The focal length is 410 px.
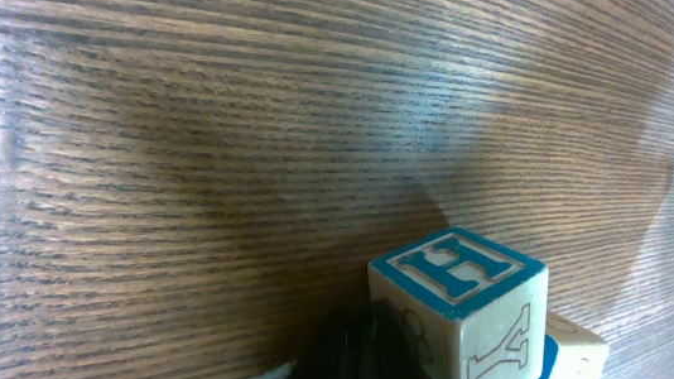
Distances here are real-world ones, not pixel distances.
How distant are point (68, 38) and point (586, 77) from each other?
0.462 ft

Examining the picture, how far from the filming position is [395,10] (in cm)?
8.7

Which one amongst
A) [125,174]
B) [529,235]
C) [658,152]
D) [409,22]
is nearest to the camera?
[125,174]

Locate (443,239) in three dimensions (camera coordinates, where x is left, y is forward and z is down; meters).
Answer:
(-0.026, 0.100, 0.012)

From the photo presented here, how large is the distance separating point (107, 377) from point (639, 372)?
262 millimetres

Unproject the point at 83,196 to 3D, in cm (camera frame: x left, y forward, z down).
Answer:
(4.0, 6.7, 0.1)

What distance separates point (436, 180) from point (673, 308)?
219 mm

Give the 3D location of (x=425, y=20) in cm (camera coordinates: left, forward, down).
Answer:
(-2.0, 9.2, -3.9)

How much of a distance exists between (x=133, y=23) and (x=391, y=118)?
0.176ft

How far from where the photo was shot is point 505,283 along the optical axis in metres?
0.083

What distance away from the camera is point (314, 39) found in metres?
0.080

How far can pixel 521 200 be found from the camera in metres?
0.126

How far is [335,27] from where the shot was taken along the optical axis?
0.266 ft

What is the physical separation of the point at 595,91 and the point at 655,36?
0.045m

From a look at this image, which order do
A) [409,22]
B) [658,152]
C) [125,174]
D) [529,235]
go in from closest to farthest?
1. [125,174]
2. [409,22]
3. [529,235]
4. [658,152]

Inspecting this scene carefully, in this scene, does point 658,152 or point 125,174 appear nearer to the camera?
point 125,174

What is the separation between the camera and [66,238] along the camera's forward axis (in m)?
0.067

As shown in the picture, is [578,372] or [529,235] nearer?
[578,372]

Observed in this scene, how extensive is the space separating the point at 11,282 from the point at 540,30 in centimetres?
13.2

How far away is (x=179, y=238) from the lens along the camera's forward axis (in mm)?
76

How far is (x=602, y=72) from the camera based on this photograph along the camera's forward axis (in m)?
0.134

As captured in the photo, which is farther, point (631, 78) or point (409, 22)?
point (631, 78)

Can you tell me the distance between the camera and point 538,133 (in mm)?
123
